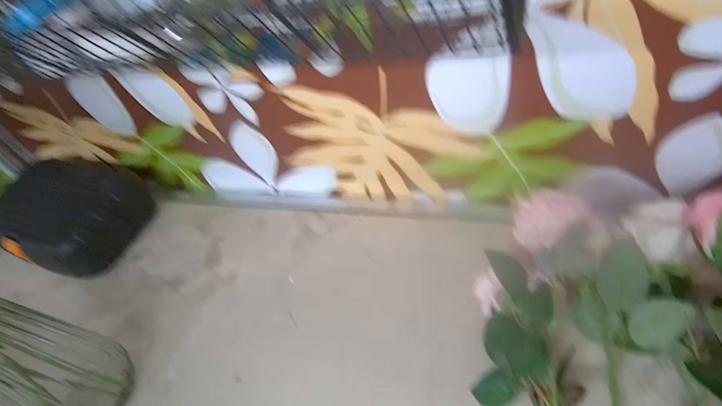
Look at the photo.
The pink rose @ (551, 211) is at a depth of 37.3 cm.
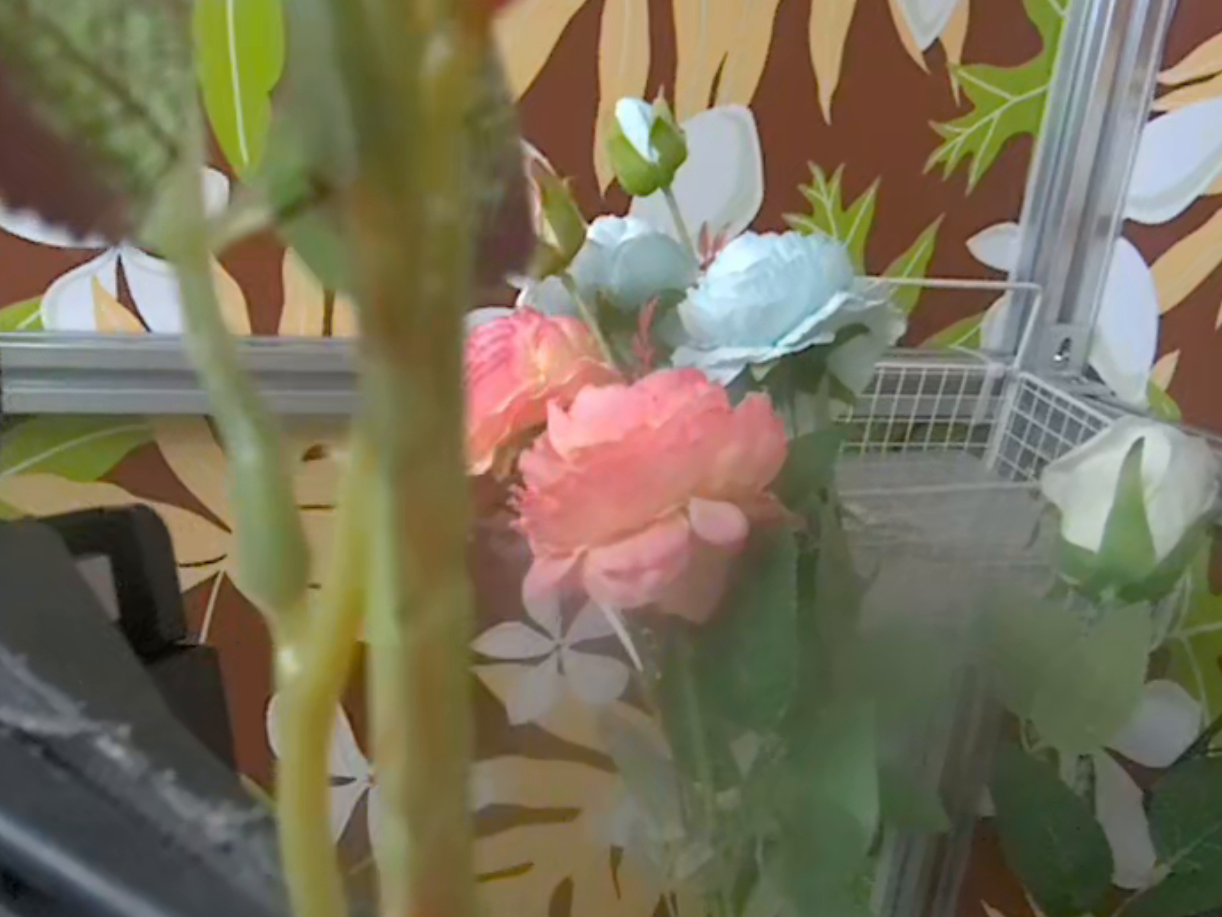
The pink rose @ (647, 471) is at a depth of 29.4 cm.
